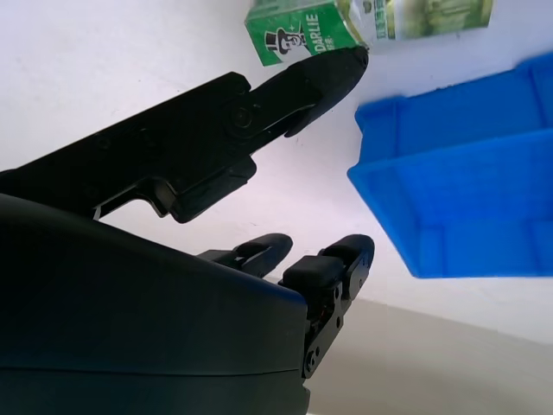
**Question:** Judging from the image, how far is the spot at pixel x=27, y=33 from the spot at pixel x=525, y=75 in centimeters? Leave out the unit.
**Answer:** 40.8

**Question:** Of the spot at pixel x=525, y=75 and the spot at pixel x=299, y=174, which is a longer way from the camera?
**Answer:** spot at pixel x=299, y=174

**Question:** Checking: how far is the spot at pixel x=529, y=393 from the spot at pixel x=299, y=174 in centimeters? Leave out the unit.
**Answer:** 72.2

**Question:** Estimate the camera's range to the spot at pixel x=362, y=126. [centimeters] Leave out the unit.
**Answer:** 29.3

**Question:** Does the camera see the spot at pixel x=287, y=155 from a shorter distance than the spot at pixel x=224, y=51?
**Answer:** no

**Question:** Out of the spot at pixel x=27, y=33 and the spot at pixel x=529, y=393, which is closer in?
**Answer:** spot at pixel x=27, y=33

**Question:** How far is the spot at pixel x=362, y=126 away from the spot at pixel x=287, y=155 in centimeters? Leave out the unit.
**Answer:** 9.3

